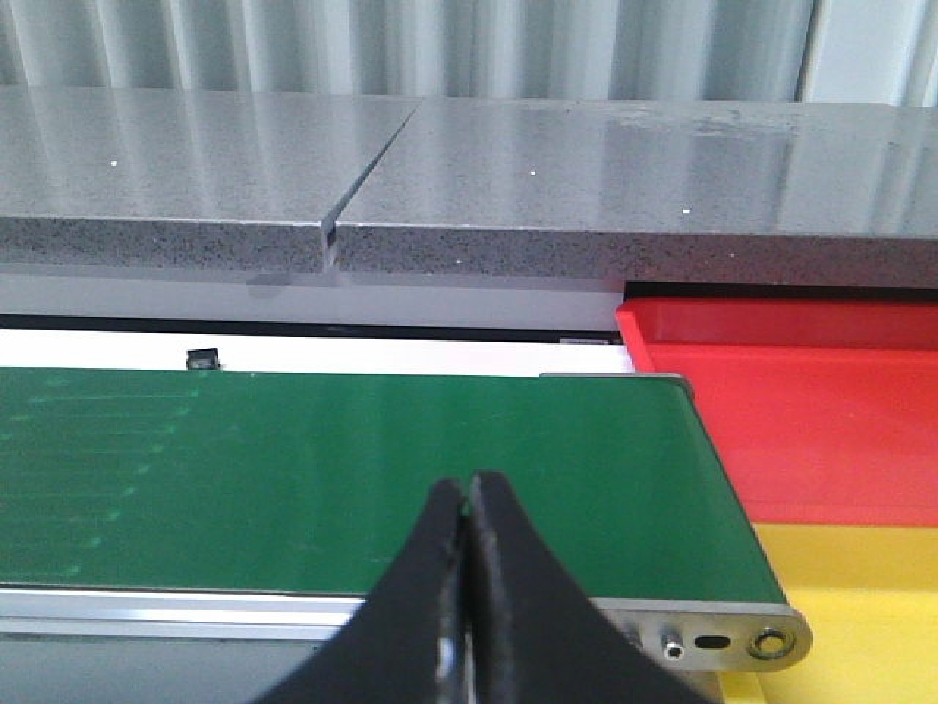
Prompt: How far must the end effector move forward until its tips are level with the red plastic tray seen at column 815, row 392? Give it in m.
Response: roughly 0.355 metres

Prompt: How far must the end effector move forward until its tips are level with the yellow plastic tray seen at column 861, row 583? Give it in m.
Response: roughly 0.176 metres

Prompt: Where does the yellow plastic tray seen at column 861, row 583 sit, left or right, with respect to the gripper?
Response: right

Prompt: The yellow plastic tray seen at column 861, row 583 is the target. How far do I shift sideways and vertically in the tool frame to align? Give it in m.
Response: right by 0.178 metres, down by 0.153 metres

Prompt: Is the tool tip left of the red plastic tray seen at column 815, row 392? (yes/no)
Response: yes

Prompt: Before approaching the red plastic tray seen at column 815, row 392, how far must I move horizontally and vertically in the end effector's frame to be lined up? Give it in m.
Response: right by 0.234 metres, down by 0.140 metres

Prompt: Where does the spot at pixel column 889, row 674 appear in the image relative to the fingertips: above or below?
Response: below

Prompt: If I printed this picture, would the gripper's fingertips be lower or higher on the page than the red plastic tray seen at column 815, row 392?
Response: lower

